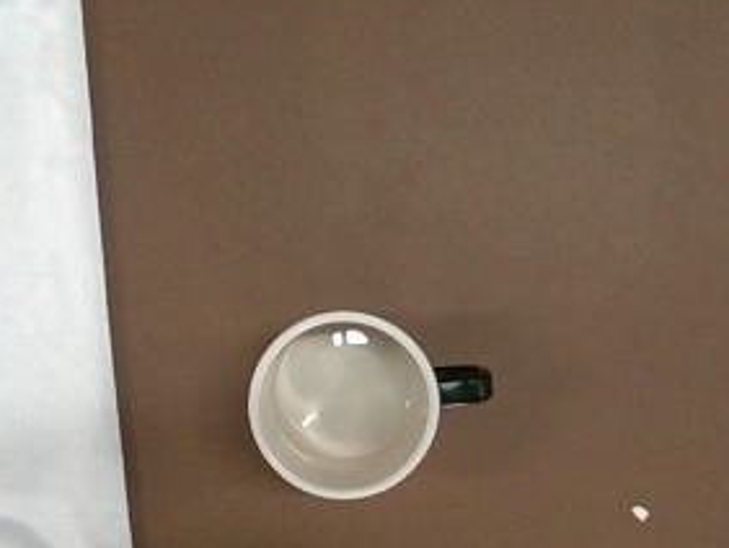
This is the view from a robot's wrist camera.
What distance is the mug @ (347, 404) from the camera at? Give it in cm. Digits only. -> 57.4
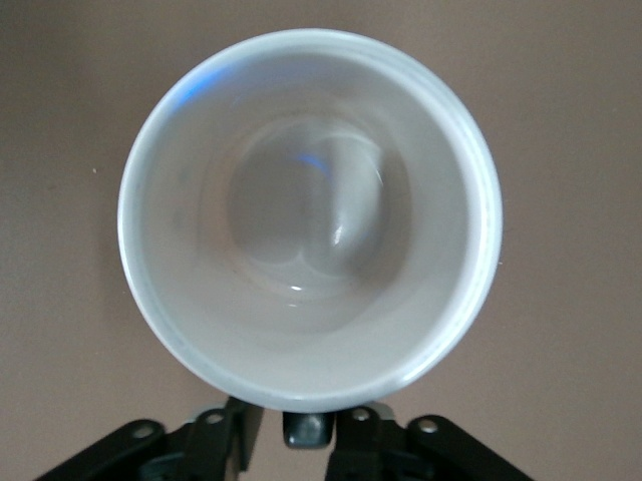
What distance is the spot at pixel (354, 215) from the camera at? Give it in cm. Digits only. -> 17.9
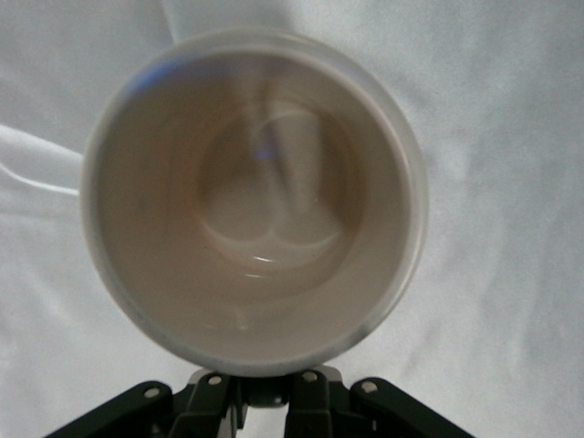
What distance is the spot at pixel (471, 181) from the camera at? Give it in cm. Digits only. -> 20.4
